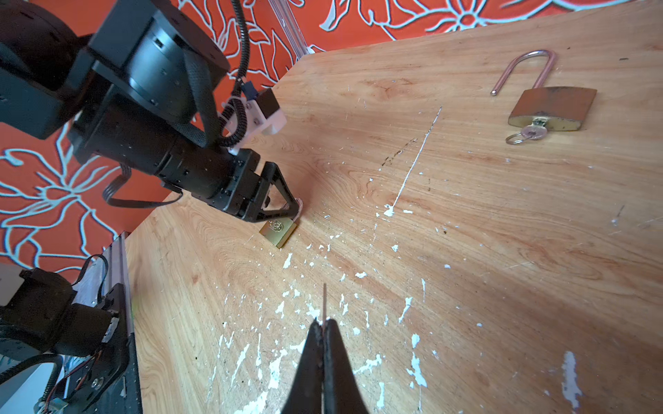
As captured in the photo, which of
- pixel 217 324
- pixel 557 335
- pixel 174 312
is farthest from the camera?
pixel 174 312

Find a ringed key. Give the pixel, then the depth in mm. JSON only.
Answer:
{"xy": [530, 135], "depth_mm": 236}

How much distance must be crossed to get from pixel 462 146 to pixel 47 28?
1.267ft

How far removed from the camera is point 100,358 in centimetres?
35.4

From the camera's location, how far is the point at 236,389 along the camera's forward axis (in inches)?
9.38

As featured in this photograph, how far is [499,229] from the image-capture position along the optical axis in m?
0.210

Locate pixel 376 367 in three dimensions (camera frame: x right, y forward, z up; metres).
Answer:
(0.045, 0.193, -0.131)

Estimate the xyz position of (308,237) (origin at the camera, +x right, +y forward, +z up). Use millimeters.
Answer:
(-19, 309, -47)

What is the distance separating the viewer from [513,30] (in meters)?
0.350

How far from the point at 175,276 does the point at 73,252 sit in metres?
0.400

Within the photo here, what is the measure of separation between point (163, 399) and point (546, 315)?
15.28 inches

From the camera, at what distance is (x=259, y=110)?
26.9cm

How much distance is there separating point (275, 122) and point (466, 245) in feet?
0.793

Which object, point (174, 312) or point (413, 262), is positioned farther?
point (174, 312)

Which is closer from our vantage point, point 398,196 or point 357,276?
point 357,276

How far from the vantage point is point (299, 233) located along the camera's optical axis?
321 millimetres

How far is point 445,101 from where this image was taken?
33.2 centimetres

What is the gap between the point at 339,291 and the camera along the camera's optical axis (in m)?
0.247
